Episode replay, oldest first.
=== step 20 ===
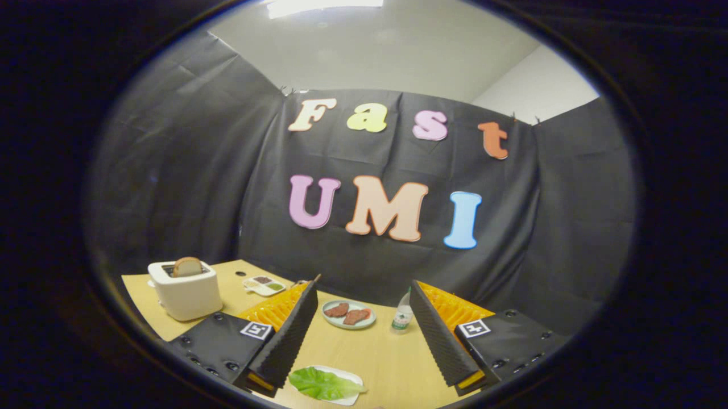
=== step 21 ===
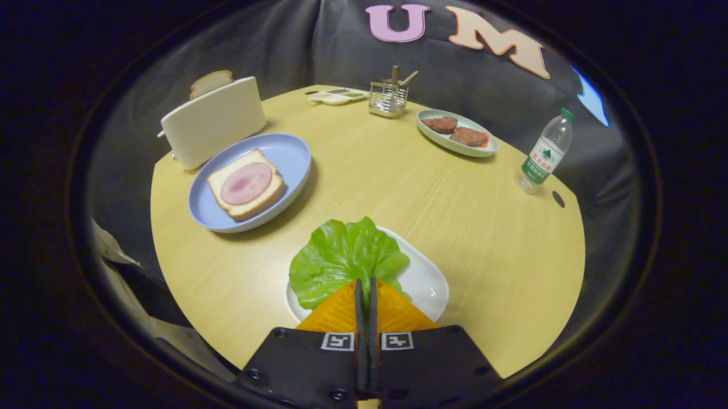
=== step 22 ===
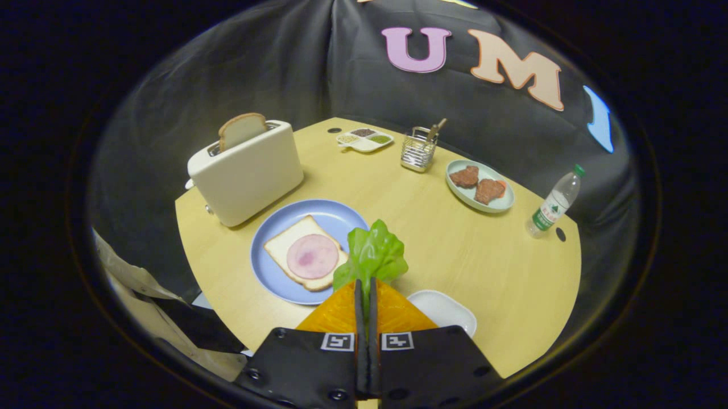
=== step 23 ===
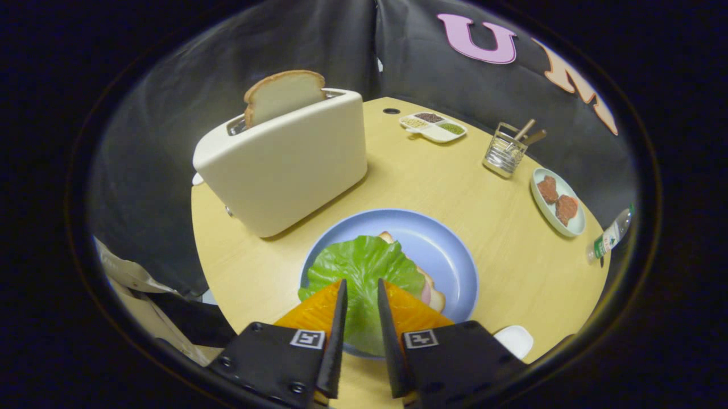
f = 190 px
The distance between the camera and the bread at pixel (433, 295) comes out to 17.0 centimetres.
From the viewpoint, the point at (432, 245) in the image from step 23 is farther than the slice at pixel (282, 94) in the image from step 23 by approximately 9.6 centimetres.
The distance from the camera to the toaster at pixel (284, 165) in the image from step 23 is 18.1 centimetres.
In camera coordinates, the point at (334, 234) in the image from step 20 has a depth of 96.1 centimetres.
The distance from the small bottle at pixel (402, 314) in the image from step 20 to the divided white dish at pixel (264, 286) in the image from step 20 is 58.7 centimetres.
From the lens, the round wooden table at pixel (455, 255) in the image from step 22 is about 31.2 centimetres away.
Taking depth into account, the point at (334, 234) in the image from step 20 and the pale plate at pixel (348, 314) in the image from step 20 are 48.7 centimetres apart.
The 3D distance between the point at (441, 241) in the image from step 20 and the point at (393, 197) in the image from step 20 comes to 34.1 centimetres.
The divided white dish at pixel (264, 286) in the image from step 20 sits 66.0 centimetres from the camera.
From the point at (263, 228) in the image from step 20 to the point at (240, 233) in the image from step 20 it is 20.6 centimetres.
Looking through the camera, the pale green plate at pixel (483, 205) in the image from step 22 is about 36.5 centimetres away.
